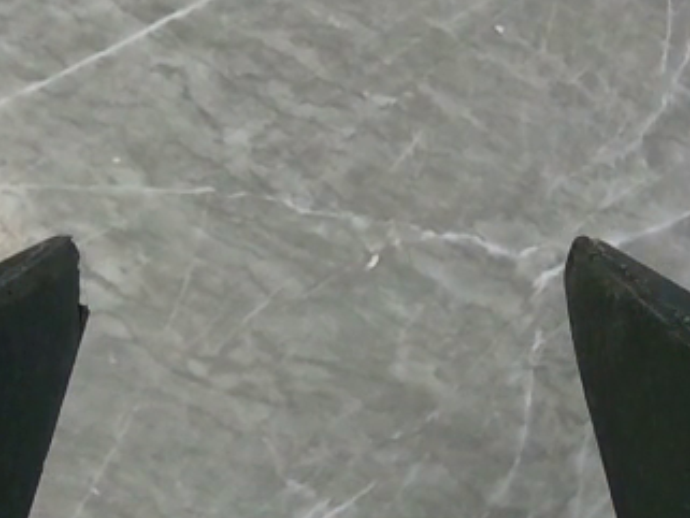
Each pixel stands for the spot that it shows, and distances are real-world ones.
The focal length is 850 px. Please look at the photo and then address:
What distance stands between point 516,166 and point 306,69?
0.12 metres

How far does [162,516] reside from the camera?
0.36 meters

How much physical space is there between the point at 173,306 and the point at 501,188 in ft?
0.58

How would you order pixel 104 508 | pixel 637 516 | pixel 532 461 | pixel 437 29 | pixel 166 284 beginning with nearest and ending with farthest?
pixel 637 516, pixel 104 508, pixel 166 284, pixel 532 461, pixel 437 29

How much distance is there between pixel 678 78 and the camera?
1.572 ft

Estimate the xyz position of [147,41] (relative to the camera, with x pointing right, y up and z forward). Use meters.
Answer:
(-0.096, 0.105, 0.400)

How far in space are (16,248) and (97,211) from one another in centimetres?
3.7

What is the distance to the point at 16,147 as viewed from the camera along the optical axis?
375 mm

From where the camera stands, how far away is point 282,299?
39.3 centimetres

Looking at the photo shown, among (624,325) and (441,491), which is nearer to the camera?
(624,325)

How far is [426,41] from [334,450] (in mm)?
212

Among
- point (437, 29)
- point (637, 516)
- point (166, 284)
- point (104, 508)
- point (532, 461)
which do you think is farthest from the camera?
point (437, 29)

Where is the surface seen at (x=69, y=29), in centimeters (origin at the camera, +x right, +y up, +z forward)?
(-13.1, 10.9, 39.2)

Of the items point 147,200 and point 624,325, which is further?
point 147,200

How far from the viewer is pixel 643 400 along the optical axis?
0.12m

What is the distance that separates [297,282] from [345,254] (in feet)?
0.09

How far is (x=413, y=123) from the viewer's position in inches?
16.89

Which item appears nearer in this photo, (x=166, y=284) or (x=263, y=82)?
(x=166, y=284)

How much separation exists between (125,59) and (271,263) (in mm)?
120

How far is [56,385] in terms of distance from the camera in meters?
0.14

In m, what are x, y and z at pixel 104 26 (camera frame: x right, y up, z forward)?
(-0.116, 0.111, 0.396)

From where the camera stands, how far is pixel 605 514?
0.41m

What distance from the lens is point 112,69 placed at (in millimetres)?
394
